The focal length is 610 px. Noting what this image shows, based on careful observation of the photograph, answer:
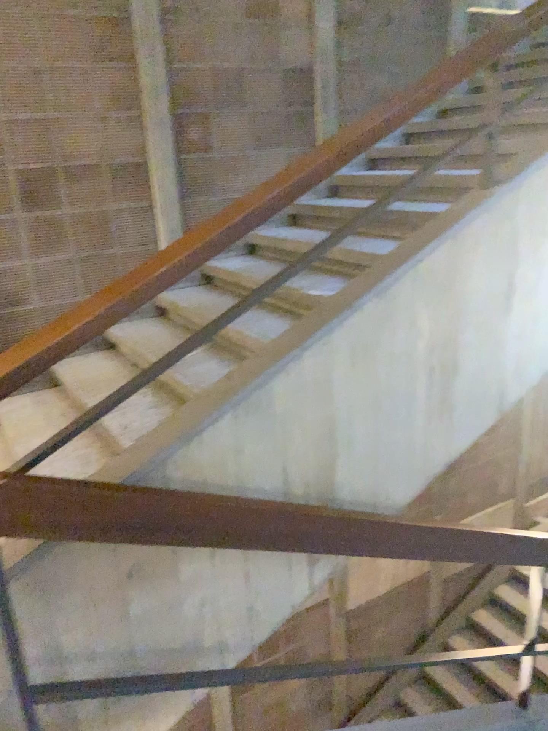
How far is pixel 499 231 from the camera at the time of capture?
187 centimetres

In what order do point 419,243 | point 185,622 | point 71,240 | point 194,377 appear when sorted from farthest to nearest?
point 71,240, point 194,377, point 419,243, point 185,622

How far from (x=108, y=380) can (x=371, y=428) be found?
5.09 ft

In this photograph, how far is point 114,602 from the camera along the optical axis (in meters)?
1.55

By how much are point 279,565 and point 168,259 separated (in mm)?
987

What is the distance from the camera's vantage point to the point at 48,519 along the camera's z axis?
1.22m

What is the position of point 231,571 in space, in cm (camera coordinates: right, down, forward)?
(-12, 61, 174)

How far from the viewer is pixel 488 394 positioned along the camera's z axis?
6.90 feet

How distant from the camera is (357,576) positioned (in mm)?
2035

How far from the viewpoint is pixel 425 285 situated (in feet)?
5.98

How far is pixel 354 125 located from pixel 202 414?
85 cm

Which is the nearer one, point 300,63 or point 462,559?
point 462,559

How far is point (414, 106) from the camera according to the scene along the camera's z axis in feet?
5.31

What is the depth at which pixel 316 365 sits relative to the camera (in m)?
1.71

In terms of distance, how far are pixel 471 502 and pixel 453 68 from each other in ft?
4.70

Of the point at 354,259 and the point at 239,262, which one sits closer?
the point at 354,259

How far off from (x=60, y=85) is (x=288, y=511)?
109 inches

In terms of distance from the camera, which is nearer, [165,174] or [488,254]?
[488,254]

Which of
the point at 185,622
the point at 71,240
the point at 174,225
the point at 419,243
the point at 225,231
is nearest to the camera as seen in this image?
the point at 225,231

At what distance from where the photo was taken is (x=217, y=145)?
3.84 metres

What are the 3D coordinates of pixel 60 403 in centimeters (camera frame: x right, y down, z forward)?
(-112, 24, 319)

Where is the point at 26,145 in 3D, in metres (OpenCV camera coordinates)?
(-1.33, -1.14, 3.26)

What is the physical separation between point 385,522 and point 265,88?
307 cm
